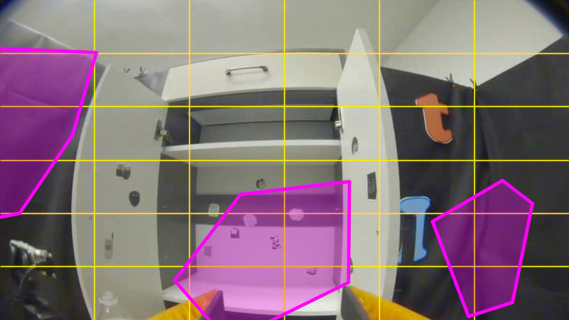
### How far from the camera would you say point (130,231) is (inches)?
14.7

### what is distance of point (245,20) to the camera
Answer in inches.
68.8

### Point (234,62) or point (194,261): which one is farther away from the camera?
point (194,261)

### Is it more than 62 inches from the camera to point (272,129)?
nope

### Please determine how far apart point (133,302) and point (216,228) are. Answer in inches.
17.5

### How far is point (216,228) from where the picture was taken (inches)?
29.4

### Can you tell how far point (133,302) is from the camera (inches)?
12.3

